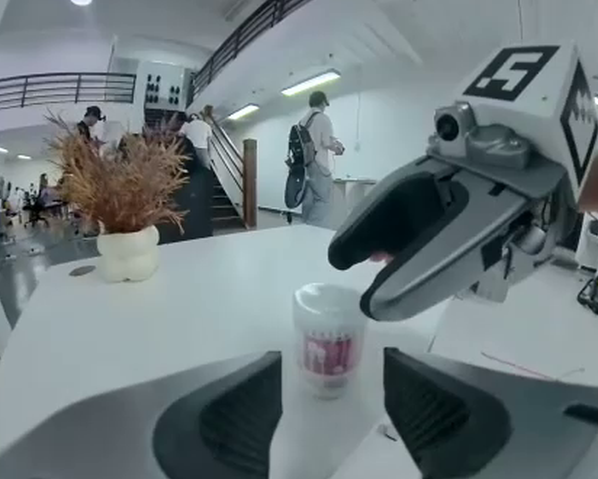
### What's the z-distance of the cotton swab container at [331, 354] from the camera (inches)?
5.9

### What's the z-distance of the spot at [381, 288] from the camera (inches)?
3.8

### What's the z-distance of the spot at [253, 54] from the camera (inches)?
105.3

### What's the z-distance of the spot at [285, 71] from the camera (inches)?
122.0

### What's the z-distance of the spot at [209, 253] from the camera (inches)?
19.7

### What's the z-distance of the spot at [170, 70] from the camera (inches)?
200.8

